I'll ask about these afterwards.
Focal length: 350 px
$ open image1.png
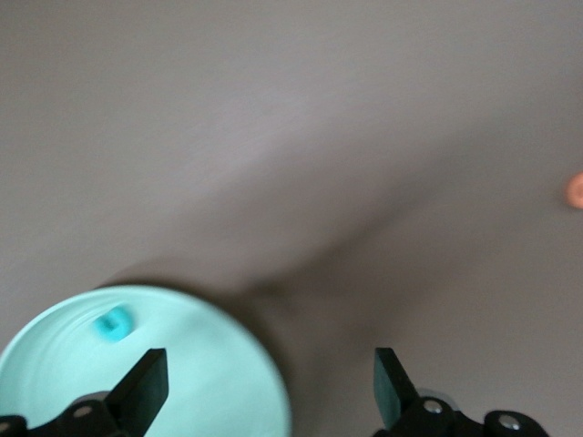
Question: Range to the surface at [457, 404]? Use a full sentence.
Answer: The distance from the camera to the surface at [457, 404] comes out to 263 mm.

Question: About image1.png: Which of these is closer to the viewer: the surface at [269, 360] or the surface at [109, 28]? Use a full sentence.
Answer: Looking at the surface at [269, 360] and the surface at [109, 28], the camera sits closer to the surface at [109, 28].

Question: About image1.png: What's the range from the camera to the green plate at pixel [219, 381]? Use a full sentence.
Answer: Measured from the camera, the green plate at pixel [219, 381] is 248 mm away.

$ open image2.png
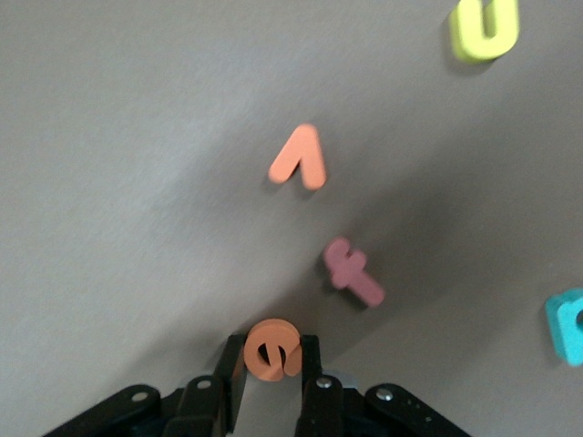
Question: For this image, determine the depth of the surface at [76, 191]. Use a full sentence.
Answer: Judging by eye, the surface at [76, 191] is 146 mm from the camera.

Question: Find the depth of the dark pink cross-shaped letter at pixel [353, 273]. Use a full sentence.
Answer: The dark pink cross-shaped letter at pixel [353, 273] lies at roughly 149 mm from the camera.

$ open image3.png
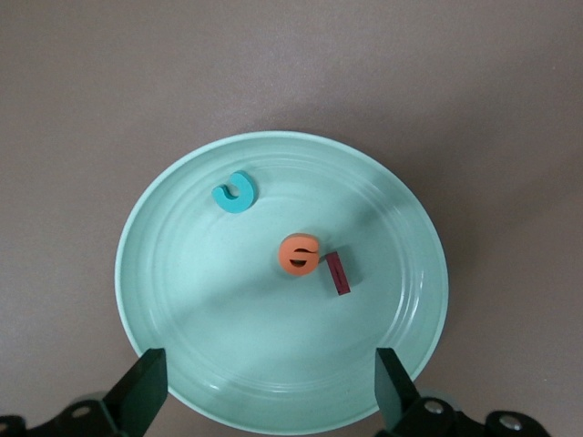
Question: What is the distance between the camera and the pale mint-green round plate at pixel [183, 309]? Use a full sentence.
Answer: The depth of the pale mint-green round plate at pixel [183, 309] is 232 mm.

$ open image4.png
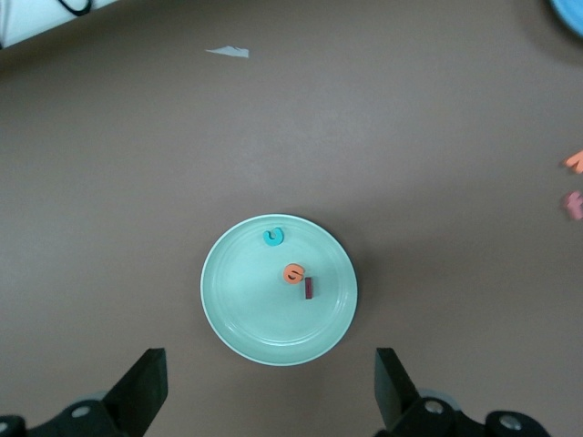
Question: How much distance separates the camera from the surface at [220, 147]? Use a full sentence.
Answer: The distance from the camera to the surface at [220, 147] comes out to 446 mm.

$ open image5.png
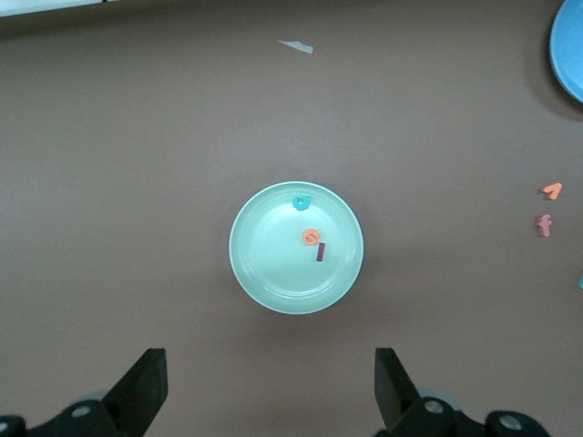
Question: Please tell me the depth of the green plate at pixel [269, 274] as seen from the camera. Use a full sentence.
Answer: The estimated depth of the green plate at pixel [269, 274] from the camera is 541 mm.

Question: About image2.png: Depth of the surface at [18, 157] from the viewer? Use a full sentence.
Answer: The surface at [18, 157] sits 143 mm from the camera.

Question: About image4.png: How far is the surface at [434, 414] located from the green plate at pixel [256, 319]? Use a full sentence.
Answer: In the real scene, the surface at [434, 414] and the green plate at pixel [256, 319] are separated by 384 mm, point to point.

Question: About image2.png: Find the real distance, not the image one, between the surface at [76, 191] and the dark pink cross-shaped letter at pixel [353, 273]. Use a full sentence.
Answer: The dark pink cross-shaped letter at pixel [353, 273] lies at a distance from the surface at [76, 191] of about 121 mm.

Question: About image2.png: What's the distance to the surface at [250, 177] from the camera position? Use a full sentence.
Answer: The picture puts the surface at [250, 177] at a depth of 149 mm.

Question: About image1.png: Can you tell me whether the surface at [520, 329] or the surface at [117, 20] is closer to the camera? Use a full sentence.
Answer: Weighing the surface at [520, 329] against the surface at [117, 20] for camera distance, the nearer is the surface at [117, 20].

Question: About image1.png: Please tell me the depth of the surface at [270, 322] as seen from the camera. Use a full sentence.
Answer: Measured from the camera, the surface at [270, 322] is 248 mm away.

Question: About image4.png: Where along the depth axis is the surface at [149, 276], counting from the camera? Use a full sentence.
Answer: The depth at the surface at [149, 276] is 476 mm.

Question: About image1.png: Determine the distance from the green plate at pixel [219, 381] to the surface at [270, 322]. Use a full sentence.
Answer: The distance of the green plate at pixel [219, 381] from the surface at [270, 322] is about 55 mm.

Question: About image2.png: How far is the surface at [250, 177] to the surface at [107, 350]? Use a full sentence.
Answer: The surface at [250, 177] and the surface at [107, 350] sit about 100 mm from each other.

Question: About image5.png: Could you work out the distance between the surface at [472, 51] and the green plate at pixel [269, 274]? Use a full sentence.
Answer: The direct distance between the surface at [472, 51] and the green plate at pixel [269, 274] works out to 448 mm.

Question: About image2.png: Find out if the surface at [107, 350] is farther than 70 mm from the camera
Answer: yes

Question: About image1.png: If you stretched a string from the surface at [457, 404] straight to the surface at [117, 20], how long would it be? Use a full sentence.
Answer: The 3D distance between the surface at [457, 404] and the surface at [117, 20] comes to 351 mm.

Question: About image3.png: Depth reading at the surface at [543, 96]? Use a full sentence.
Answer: Seen from the camera, the surface at [543, 96] lies at a depth of 197 mm.

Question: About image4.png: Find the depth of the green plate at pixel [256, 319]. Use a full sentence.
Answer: The depth of the green plate at pixel [256, 319] is 466 mm.

